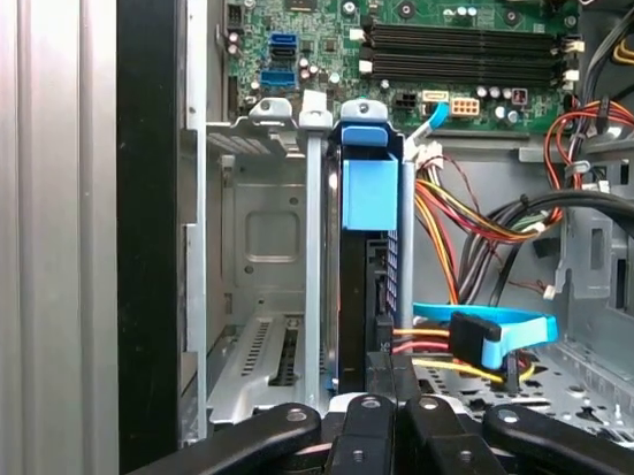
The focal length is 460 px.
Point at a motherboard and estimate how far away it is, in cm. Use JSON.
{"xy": [392, 14], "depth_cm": 31.7}
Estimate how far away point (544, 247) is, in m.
0.346
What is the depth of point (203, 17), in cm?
15.7
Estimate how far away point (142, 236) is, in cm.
14.9
